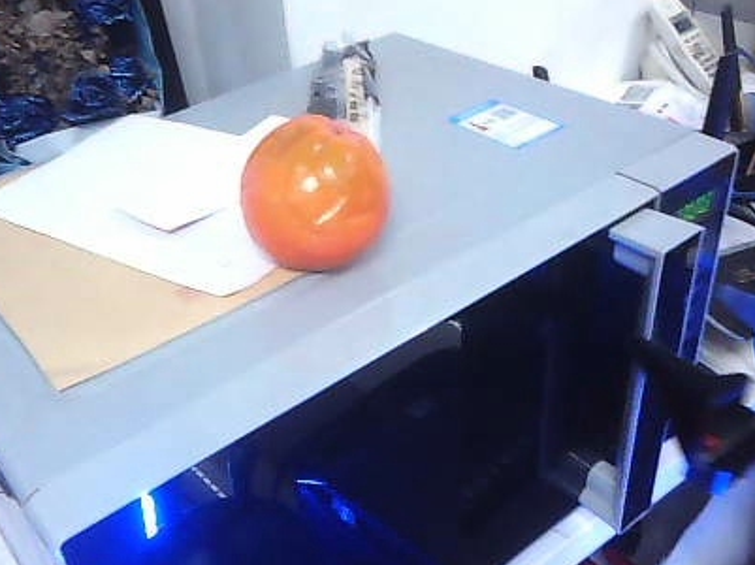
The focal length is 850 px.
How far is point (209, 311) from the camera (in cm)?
42.7
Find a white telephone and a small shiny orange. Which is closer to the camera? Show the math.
White telephone: at (680, 57), depth ≈ 110.6 cm
Small shiny orange: at (313, 183), depth ≈ 40.7 cm
Compare the depths: 40.7 < 110.6
Answer: small shiny orange
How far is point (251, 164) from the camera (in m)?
0.429
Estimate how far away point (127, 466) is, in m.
0.351
